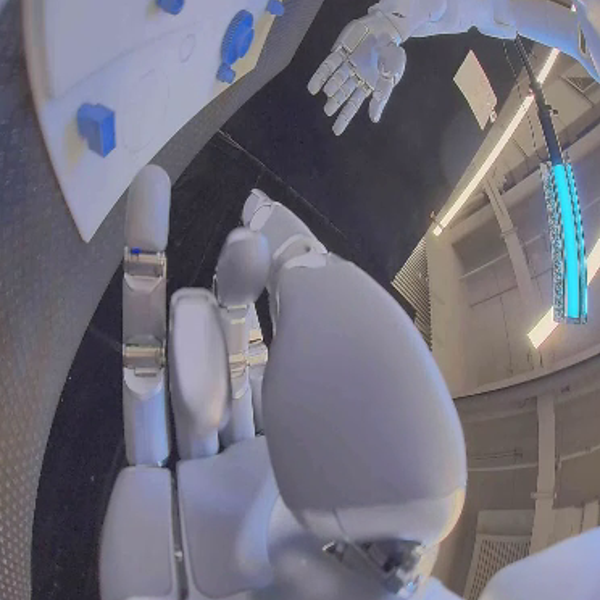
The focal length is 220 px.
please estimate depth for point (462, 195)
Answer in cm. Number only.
198.8
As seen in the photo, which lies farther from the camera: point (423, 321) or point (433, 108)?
point (423, 321)
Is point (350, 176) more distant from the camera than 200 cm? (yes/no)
no
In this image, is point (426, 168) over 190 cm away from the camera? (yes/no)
no
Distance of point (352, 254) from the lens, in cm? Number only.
116.8
